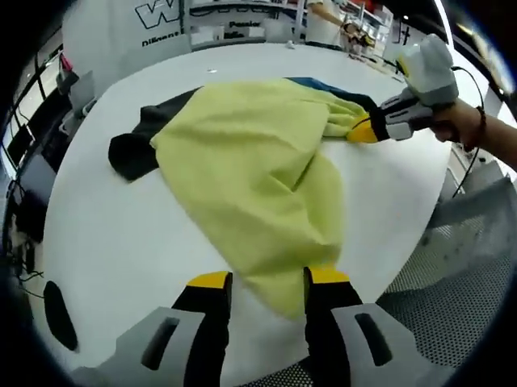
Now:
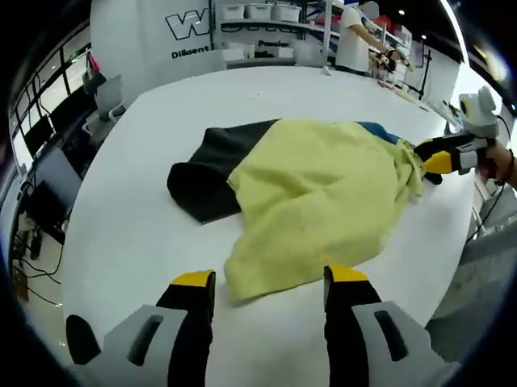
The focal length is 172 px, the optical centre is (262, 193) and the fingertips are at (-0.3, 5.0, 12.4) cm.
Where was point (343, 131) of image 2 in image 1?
[268, 86]
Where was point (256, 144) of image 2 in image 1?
[179, 112]
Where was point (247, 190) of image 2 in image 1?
[163, 148]
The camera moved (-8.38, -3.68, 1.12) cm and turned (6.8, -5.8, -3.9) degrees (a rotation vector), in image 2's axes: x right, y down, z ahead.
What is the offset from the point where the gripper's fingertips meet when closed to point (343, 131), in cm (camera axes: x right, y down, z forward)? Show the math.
In image 1: (268, 86)
Lens distortion: too large to triangulate
Depth by eye ≈ 27.1 cm
Right of the camera ≈ 14.7 cm
Down from the camera ≈ -11.3 cm
From the fingertips = (right, down, depth) − fingertips = (14.7, -11.3, 27.1) − (-0.3, 5.0, 12.4) = (15.0, -16.3, 14.7) cm
Between the fingers? no
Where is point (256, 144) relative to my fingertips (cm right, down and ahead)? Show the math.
In image 1: (179, 112)
Lens distortion: too large to triangulate
Depth by eye ≈ 23.7 cm
Right of the camera ≈ -0.9 cm
Down from the camera ≈ -6.9 cm
From the fingertips = (right, down, depth) − fingertips = (-0.9, -6.9, 23.7) − (-0.3, 5.0, 12.4) = (-0.6, -11.9, 11.3) cm
Between the fingers? no
